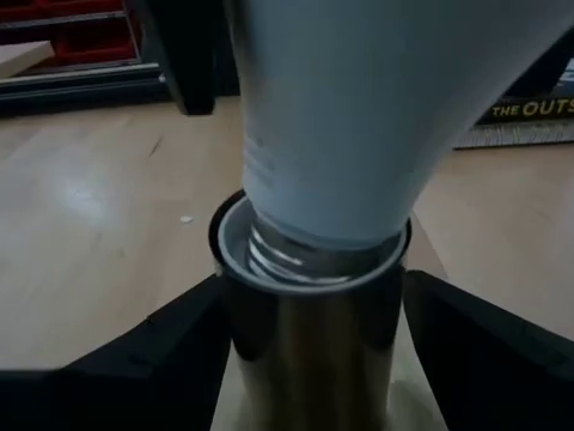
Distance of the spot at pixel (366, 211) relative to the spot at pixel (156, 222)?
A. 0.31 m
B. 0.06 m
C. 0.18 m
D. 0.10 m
C
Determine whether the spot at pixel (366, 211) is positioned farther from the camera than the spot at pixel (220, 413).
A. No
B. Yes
A
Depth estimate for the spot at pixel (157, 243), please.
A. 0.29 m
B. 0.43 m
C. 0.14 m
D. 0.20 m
D
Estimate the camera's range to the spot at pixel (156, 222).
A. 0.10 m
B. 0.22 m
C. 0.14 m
B
